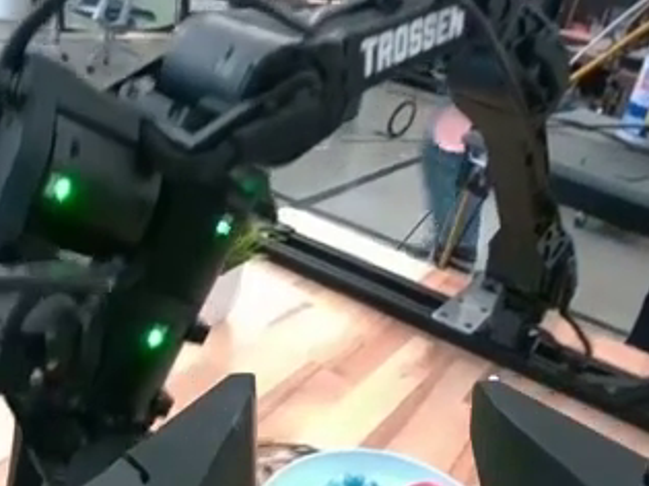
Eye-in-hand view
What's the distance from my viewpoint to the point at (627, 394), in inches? 26.4 in
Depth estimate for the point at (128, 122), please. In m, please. 0.232 m
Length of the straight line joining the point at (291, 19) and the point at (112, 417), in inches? 6.9 in
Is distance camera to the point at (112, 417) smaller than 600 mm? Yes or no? Yes
